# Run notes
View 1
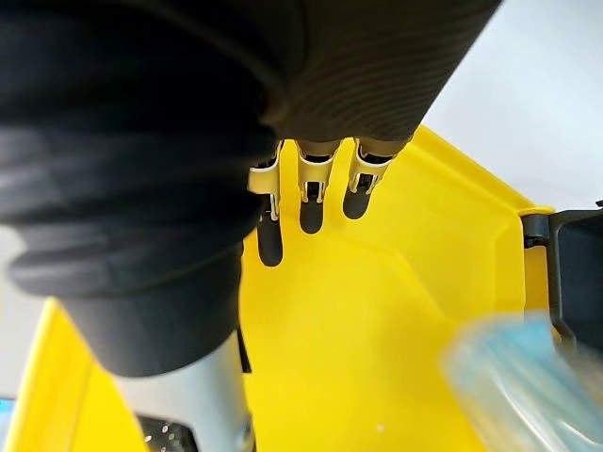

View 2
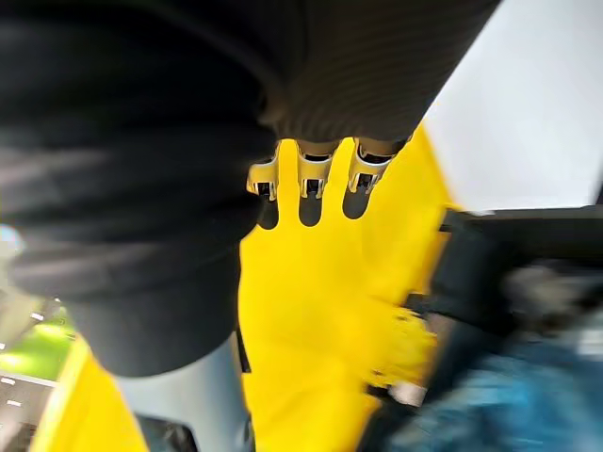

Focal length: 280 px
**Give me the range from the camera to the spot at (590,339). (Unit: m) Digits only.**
0.21

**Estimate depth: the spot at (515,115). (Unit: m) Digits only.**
0.38

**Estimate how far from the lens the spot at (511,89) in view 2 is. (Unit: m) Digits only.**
0.37

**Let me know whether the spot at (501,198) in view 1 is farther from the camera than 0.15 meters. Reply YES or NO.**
YES.

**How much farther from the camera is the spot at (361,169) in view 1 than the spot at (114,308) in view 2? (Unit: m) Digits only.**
0.09

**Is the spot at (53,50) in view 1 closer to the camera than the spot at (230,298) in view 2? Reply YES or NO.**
YES.

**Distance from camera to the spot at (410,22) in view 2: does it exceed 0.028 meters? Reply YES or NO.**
YES.

